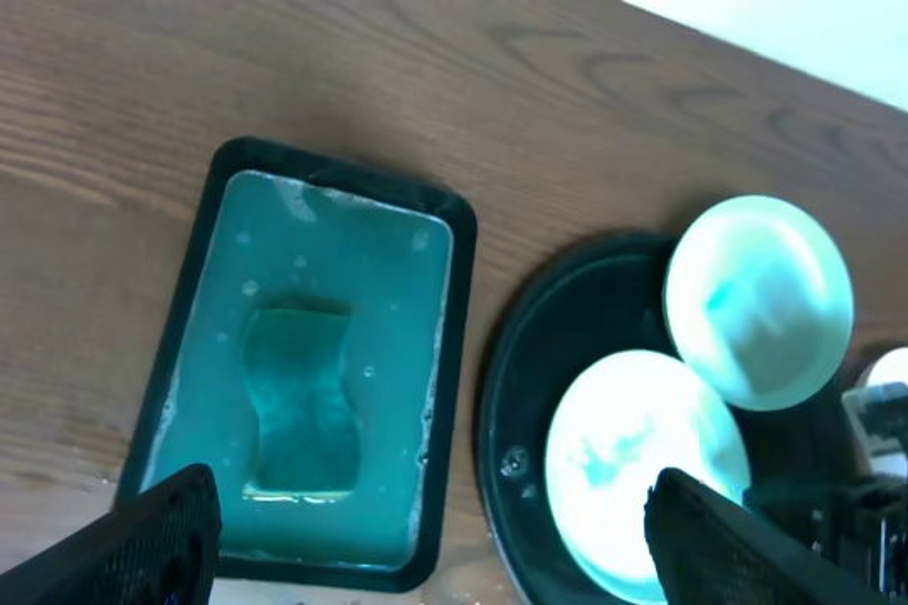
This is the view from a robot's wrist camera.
Project the fingertip-to-green sponge at (x=305, y=462) vector onto the approach axis: how long is it?
Answer:
7.5 inches
Which way must you shift to be aligned with the green sponge at (x=305, y=462): left or right?
Answer:
Left
